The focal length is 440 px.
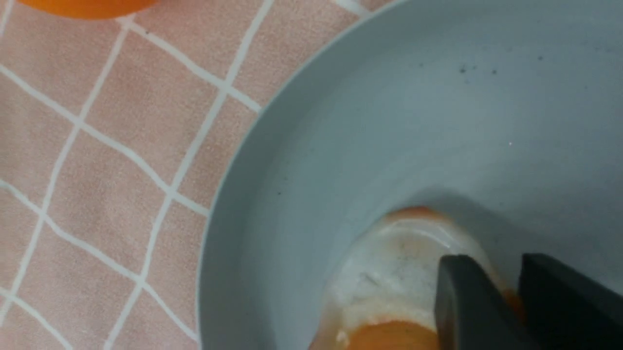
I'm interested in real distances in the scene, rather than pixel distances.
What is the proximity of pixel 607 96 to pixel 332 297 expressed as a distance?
0.098 metres

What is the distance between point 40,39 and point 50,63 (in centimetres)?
1.0

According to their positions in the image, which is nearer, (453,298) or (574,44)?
(453,298)

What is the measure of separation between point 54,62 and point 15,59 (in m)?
0.018

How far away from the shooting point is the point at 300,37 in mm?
144

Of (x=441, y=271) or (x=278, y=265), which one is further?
(x=278, y=265)

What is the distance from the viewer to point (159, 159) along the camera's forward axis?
15.8 cm

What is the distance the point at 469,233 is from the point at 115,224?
0.412ft

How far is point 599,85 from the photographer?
4.93 inches

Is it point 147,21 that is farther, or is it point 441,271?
point 147,21

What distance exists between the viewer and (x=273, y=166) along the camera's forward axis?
0.466 ft

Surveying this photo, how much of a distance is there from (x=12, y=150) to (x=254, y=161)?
10.4 cm

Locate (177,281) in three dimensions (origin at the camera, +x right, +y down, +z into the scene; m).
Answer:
(-0.052, 0.036, 0.162)

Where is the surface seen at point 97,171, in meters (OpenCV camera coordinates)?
(-0.083, -0.004, 0.164)

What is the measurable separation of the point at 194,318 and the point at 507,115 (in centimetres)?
12.7

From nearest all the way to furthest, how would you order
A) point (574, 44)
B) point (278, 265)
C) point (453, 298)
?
1. point (453, 298)
2. point (574, 44)
3. point (278, 265)

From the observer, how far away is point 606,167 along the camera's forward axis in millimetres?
127

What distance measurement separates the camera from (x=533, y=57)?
0.128 m

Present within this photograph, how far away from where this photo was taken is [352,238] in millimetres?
145

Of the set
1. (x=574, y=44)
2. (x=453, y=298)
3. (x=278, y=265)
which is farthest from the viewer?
(x=278, y=265)

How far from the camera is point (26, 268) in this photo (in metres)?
0.175

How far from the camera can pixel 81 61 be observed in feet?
0.529

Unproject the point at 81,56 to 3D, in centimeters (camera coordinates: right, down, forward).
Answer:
(-8.7, -4.6, 16.1)
